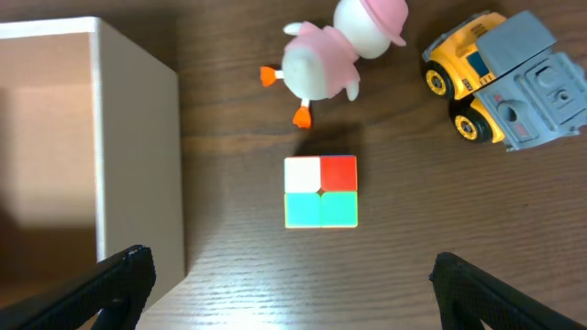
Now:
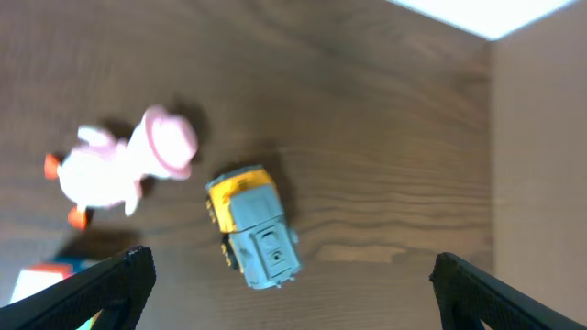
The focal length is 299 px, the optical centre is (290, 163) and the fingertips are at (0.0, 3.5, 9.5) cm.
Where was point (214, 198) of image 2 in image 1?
[443, 58]
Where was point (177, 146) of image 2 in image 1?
[393, 4]
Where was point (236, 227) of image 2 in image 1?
[489, 76]
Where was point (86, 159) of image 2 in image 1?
[301, 50]
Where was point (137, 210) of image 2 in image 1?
[358, 96]
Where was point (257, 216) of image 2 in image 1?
[520, 51]
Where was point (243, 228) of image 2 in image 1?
[504, 72]
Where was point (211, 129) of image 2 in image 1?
out of view
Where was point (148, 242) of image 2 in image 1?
[370, 133]
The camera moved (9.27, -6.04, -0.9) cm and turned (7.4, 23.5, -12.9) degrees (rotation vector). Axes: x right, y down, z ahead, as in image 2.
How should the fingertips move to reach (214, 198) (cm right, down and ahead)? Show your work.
In image 1: (443, 58)
Lens distortion: small
Without the rotation = (443, 58) rotated by (-7.4, -23.5, 12.9) degrees = (320, 128)
Disparity in x = 320 - 214 = 106 px
Pixels from centre = 320 - 290 = 30 px
Depth = (focal length * move right - pixels from centre * move ahead) / disparity = (299 * 9.27 - 30 * (-0.9)) / 106 = (2771.73 - (-27)) / 106 = 2798.73 / 106 = 26.4 cm
Right of the camera = (x - centre x) * depth / focal length = (214 - 290) * 26.4 / 299 = -6.7 cm
Down from the camera = (y - centre y) * depth / focal length = (198 - 163) * 26.4 / 299 = 3.1 cm
Offset = (right, down, depth) - fingertips = (-6.7, 3.1, 26.4) - (0.0, 3.5, 9.5) = (-6.7, -0.4, 16.9) cm
If I closed now, would that point be between the fingertips? no
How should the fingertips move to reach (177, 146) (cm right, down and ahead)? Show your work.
In image 1: (393, 4)
Lens distortion: small
Without the rotation = (393, 4) rotated by (-7.4, -23.5, 12.9) degrees = (290, 70)
Disparity in x = 290 - 177 = 113 px
Pixels from centre = 290 - 290 = 0 px
Depth = (focal length * move right - pixels from centre * move ahead) / disparity = (299 * 9.27 - 0 * (-0.9)) / 113 = (2771.73 - 0) / 113 = 2771.73 / 113 = 24.5 cm
Right of the camera = (x - centre x) * depth / focal length = (177 - 290) * 24.5 / 299 = -9.3 cm
Down from the camera = (y - centre y) * depth / focal length = (146 - 163) * 24.5 / 299 = -1.4 cm
Offset = (right, down, depth) - fingertips = (-9.3, -1.4, 24.5) - (0.0, 3.5, 9.5) = (-9.3, -4.9, 15.0) cm
If I closed now, would that point be between the fingertips? no
